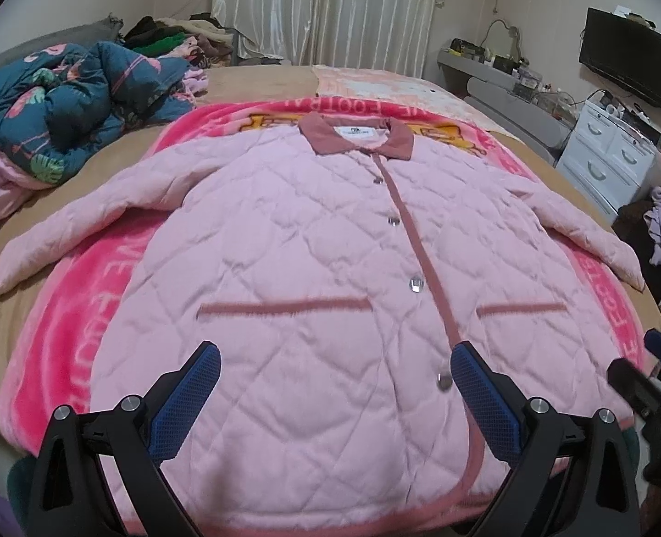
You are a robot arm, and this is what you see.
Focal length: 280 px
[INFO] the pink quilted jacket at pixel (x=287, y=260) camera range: 0.26 m
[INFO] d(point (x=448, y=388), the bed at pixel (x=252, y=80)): 1.35 m
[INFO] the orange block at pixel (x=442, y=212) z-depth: Orange block not visible
